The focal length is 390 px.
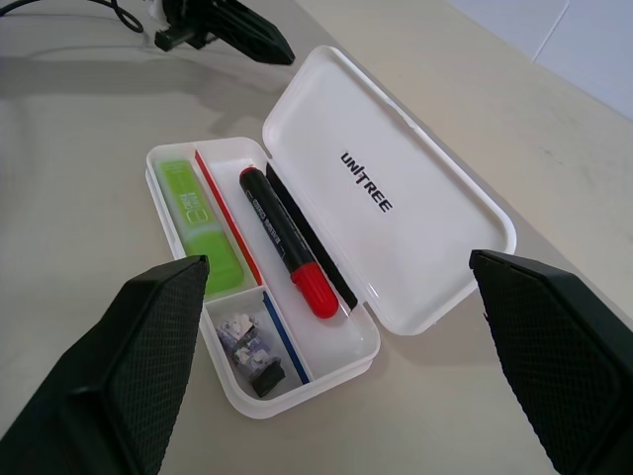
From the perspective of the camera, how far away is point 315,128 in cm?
29.9

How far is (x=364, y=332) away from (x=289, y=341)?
0.157 ft

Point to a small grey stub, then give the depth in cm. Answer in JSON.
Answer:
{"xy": [251, 346], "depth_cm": 21.0}

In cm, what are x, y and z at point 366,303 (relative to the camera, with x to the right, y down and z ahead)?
(3.7, 4.4, 26.2)

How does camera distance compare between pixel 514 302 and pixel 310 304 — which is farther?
pixel 310 304

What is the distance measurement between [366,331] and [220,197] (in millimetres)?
137

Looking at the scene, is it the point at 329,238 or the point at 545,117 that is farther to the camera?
the point at 545,117

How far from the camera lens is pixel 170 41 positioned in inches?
12.58

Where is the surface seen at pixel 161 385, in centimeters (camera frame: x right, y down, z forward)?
(-2.7, 2.7, 7.0)

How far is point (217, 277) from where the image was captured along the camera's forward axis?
0.789 feet

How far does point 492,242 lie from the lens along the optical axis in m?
0.21

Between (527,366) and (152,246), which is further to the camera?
(152,246)

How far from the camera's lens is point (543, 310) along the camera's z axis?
0.235 feet

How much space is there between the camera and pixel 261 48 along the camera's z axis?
1.020ft

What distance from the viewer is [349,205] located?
274mm

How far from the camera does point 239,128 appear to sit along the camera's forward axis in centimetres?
37.1

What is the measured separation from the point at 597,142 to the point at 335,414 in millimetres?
555

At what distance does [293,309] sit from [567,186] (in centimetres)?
37.2
